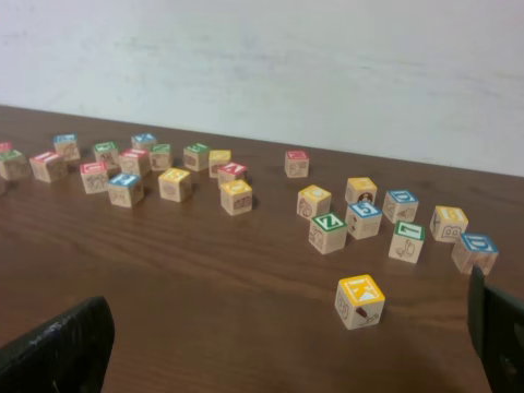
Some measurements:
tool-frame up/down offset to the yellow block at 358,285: 12.7 centimeters down
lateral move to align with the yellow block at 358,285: 6.4 centimeters to the right
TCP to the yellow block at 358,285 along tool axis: 17.5 centimeters
